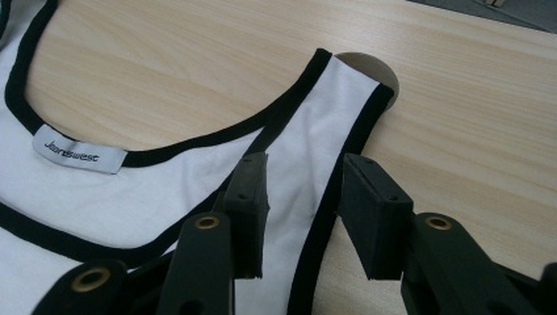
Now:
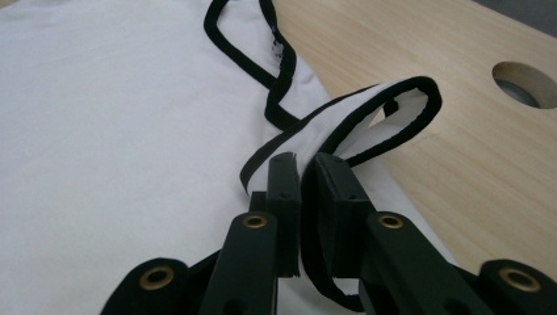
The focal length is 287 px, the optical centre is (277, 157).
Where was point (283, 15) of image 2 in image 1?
[46, 91]
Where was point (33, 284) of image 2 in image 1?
out of view
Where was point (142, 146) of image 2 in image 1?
out of view
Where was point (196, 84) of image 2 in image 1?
out of view
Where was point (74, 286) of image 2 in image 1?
out of view
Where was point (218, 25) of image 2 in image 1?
out of view
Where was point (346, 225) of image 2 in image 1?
on the gripper
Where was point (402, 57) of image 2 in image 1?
[199, 100]
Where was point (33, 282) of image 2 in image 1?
out of view
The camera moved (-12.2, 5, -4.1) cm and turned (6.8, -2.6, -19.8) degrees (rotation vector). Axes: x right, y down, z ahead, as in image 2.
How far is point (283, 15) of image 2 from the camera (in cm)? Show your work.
Match in image 1: (46, 91)
Lens distortion: small
With the camera's turn undone = (46, 91) rotated by (-6.8, 2.6, 19.8) degrees = (101, 60)
Shift in x = 101 - 283 = -182 px
Pixels from centre = 101 - 277 = -176 px
Depth = (focal length * move right - pixels from centre * move ahead) / shift = (287 * (-12.2) - (-176) * (-4.1)) / (-182) = (-3501.4 - 721.6) / (-182) = -4223 / (-182) = 23.2 cm
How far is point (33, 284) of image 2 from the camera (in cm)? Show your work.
Match in image 1: out of view, so can't triangulate
Depth by eye: about 11.2 cm
